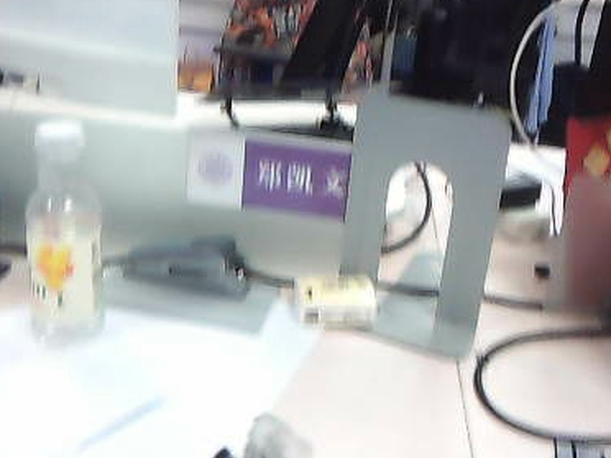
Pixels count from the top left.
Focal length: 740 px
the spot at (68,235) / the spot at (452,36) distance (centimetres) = 348.6
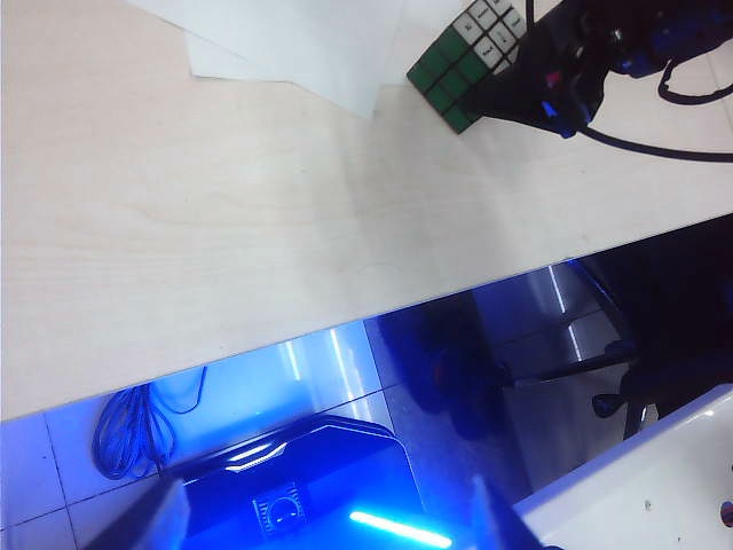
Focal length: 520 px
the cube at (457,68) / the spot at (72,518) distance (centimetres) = 87.5
